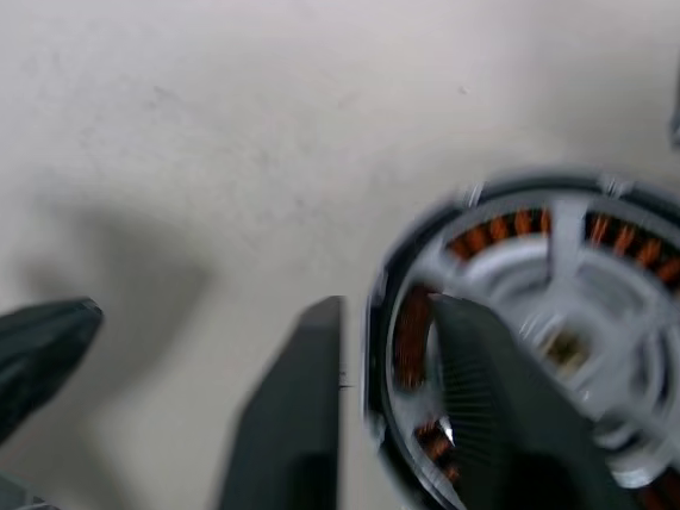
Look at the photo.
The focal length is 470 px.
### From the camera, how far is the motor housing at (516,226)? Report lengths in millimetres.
approximately 104 mm

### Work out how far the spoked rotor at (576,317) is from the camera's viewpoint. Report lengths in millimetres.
approximately 99 mm

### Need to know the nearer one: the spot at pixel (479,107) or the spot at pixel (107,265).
the spot at pixel (479,107)

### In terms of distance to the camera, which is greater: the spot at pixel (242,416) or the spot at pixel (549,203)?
the spot at pixel (549,203)

